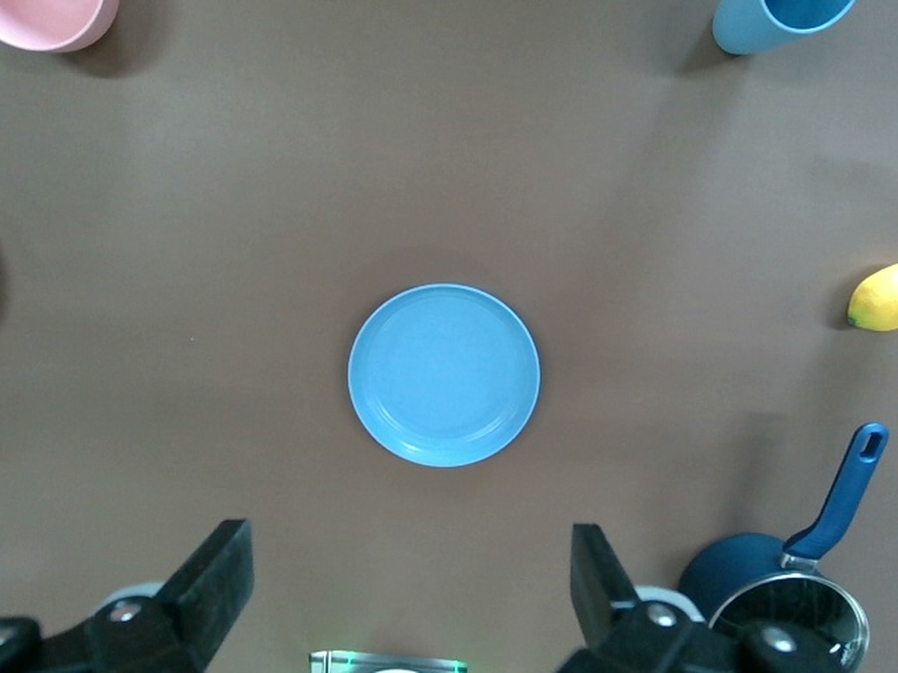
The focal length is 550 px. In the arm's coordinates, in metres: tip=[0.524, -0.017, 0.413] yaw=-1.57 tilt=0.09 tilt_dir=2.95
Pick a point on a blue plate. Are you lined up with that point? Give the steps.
Blue plate: at (442, 376)
Where the gripper would land: (444, 316)
Error right in the image ≈ -0.003 m
Error up in the image ≈ -0.065 m
Image right, in the arm's axes = (cos(yaw), sin(yaw)) = (cos(-1.57), sin(-1.57)) = (0.001, -1.000)
Image up, in the arm's axes = (-sin(yaw), cos(yaw)) = (1.000, 0.001)
Move = error right × image right + error up × image up = -0.003 × (0.001, -1.000) + (-0.065) × (1.000, 0.001) = (-0.065, 0.003) m
Target = tip + move = (0.524, -0.017) + (-0.065, 0.003) = (0.459, -0.014) m
Distance to move = √((-0.065)² + 0.003²) = 0.065 m
Lined up (within 0.02 m)? 0.065 ≥ 0.02, so no
